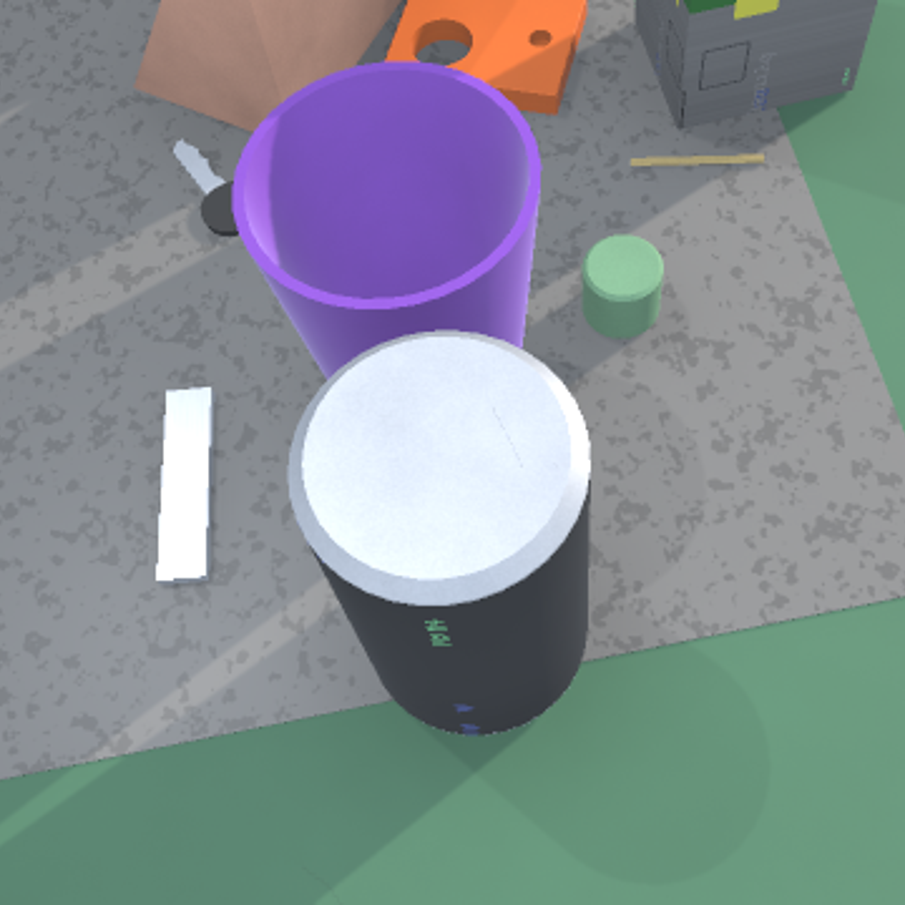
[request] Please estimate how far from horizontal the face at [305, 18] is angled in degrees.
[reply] about 90°
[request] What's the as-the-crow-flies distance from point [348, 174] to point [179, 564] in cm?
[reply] about 13.3 centimetres
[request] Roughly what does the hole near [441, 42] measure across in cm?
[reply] about 2.4 centimetres
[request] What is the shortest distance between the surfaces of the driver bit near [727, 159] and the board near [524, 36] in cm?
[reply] about 3.5 centimetres
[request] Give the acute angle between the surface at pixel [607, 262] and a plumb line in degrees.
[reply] about 90°
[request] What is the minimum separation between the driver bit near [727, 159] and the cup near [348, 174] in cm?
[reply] about 8.9 centimetres
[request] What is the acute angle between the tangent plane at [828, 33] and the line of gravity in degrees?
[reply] about 0°
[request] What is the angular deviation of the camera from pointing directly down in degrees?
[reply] about 27°
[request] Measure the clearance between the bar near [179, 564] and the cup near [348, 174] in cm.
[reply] about 4.7 centimetres
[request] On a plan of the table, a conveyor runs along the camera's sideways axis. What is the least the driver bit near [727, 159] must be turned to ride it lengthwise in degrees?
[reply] about 2°
